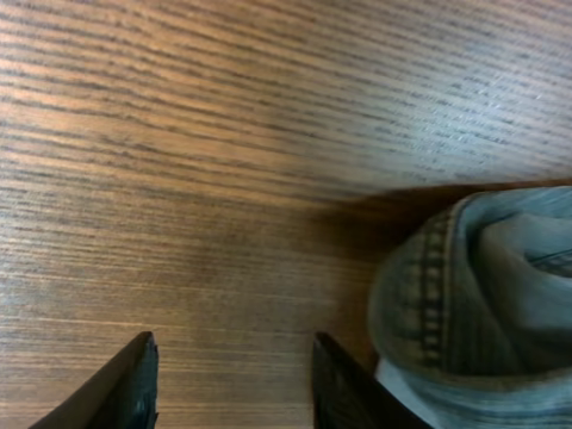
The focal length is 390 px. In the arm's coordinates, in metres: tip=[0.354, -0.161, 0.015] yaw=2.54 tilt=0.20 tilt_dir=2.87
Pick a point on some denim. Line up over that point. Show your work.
Denim: pixel (495, 298)
Where the gripper would land: (219, 291)
Offset right in the picture ≈ 0.080 m
Offset up in the picture ≈ 0.002 m
Picture right, in the arm's axes = (cos(yaw), sin(yaw)) = (cos(2.54), sin(2.54)) = (-0.824, 0.566)
Picture up, in the arm's axes = (-sin(yaw), cos(yaw)) = (-0.566, -0.824)
Move = offset right × picture right + offset up × picture up = 0.080 × (-0.824, 0.566) + 0.002 × (-0.566, -0.824) = (-0.067, 0.044) m
Target = tip + move = (0.354, -0.161) + (-0.067, 0.044) = (0.287, -0.117) m
Length of the move = √((-0.067)² + 0.044²) = 0.080 m
Lined up already (within 0.02 m)? 0.080 ≥ 0.02, so no
